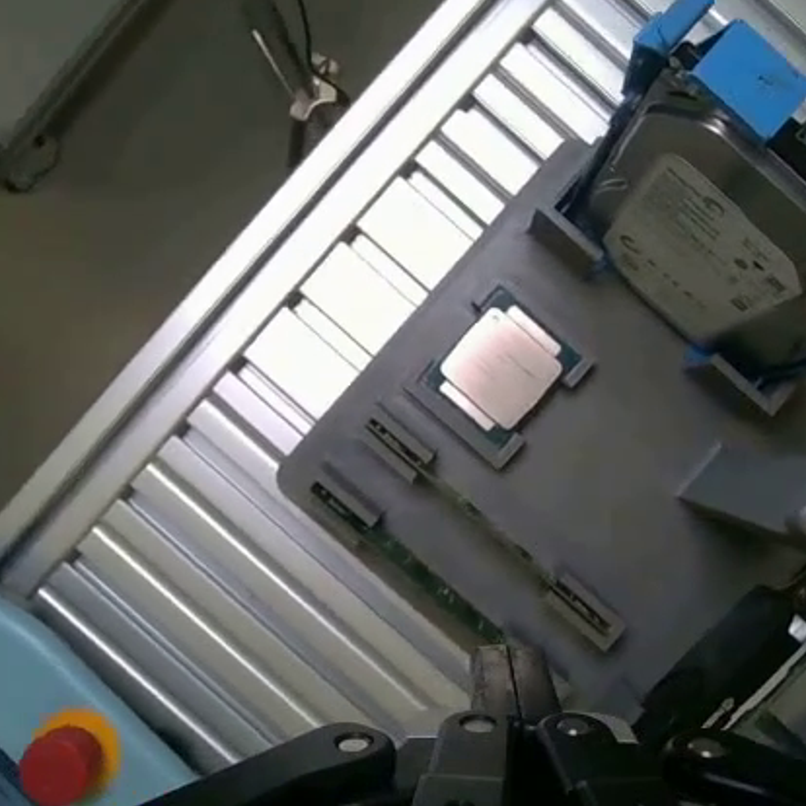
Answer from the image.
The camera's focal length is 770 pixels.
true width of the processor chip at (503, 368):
49 mm
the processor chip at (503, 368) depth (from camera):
331 mm
